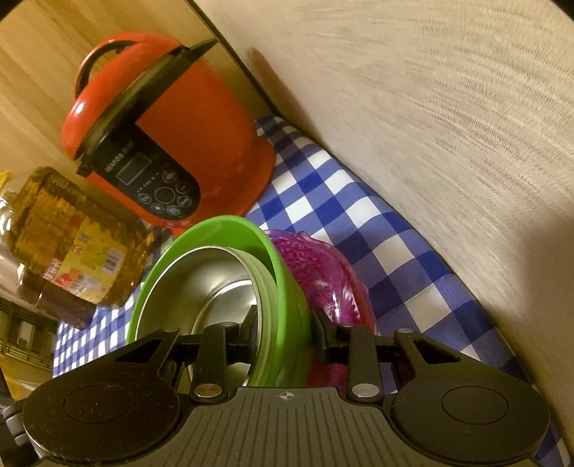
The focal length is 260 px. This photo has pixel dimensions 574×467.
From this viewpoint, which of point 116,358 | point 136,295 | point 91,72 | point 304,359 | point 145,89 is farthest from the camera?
point 136,295

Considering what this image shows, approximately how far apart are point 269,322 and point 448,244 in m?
0.144

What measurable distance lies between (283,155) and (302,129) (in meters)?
0.062

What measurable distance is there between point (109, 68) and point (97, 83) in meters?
0.020

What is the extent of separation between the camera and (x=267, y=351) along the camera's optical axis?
0.098m

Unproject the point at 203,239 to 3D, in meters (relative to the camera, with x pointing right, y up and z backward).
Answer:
(-0.056, 0.006, -0.176)

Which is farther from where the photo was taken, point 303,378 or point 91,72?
point 91,72

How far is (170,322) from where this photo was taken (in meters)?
0.171

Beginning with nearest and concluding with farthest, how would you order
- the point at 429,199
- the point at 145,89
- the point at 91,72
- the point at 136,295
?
the point at 429,199 → the point at 145,89 → the point at 91,72 → the point at 136,295

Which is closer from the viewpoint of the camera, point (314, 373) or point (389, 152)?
point (314, 373)

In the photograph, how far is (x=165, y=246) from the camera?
1.373 feet

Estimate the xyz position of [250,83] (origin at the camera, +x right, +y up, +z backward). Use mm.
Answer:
(-65, 303, -426)

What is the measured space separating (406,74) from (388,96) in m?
0.028

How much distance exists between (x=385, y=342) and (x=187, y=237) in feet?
0.464

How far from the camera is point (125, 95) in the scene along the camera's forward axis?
0.203 metres

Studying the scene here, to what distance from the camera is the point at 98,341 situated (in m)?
0.413

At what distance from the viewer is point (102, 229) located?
358 millimetres

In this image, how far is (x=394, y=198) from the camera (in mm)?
226

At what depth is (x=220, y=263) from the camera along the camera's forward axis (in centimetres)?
16.7

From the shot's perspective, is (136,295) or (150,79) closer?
(150,79)

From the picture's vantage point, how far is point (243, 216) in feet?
1.118

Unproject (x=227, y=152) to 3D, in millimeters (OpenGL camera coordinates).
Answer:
(-66, 108, -287)

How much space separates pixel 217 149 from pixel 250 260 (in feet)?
0.627
